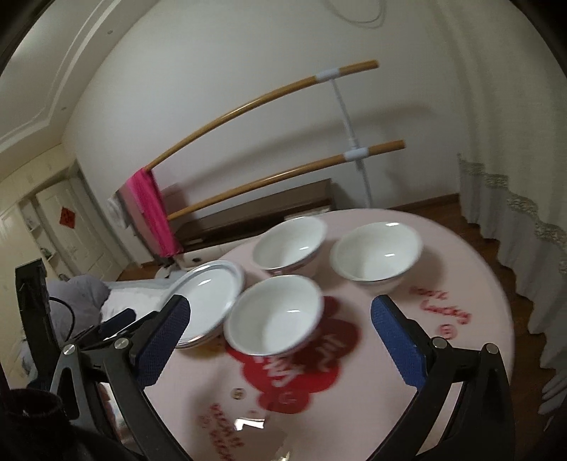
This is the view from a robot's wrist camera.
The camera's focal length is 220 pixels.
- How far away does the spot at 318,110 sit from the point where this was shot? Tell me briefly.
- 4.2 ft from the camera.
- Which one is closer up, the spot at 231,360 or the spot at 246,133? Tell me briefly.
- Should be the spot at 231,360.
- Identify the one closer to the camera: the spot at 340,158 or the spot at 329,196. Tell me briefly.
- The spot at 340,158 is the nearer one.
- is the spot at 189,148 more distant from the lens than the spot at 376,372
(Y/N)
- Y.
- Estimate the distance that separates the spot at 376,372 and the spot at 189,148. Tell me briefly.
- About 6.2 ft apart.
